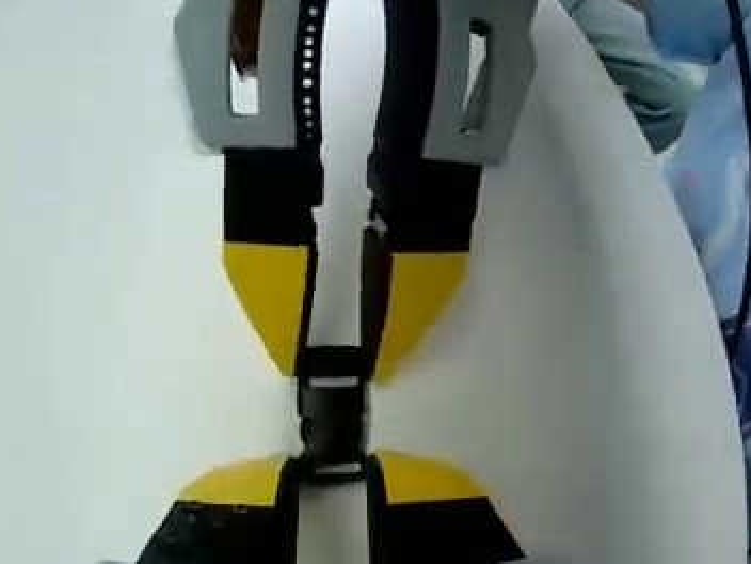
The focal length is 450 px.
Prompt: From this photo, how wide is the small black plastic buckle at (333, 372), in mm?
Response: 20 millimetres, roughly.

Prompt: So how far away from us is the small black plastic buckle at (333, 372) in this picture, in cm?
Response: 12.7 centimetres, roughly.

